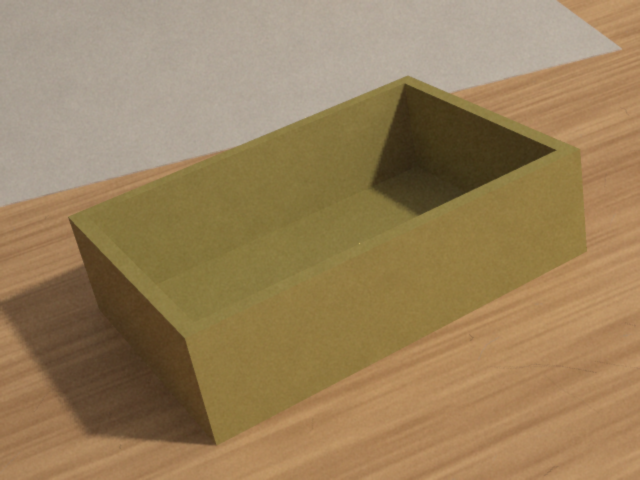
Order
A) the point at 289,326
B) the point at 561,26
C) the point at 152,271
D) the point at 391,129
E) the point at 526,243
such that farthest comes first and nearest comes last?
the point at 561,26
the point at 391,129
the point at 152,271
the point at 526,243
the point at 289,326

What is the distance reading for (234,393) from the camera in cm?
34.4

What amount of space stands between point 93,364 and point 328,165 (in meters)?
0.126

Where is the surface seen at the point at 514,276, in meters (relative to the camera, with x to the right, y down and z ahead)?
(0.068, 0.013, 0.389)

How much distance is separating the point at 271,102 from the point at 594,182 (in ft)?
0.624

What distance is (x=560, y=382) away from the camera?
0.345 m

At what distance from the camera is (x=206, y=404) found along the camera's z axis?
13.38 inches

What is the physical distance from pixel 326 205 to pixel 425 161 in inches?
1.84

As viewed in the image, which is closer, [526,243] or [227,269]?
[526,243]

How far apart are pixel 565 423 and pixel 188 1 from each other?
49.2 cm

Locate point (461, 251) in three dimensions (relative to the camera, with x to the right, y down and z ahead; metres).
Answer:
(0.047, 0.004, 0.372)

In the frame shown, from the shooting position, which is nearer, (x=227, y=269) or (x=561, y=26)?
(x=227, y=269)

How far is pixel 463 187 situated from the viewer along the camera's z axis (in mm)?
451

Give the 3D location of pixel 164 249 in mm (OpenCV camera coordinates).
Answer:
(-60, 4, 428)

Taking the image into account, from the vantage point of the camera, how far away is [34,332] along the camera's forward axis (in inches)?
16.68

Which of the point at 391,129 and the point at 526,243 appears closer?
the point at 526,243

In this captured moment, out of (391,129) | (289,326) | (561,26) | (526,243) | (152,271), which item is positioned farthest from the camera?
(561,26)

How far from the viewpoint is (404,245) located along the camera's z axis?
1.174 feet

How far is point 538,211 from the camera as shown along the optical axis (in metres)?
0.384

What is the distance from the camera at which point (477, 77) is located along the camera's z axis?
0.552 m

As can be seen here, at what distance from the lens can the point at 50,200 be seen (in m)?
0.520

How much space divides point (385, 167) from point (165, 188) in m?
0.100

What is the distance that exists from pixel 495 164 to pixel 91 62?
1.089 feet
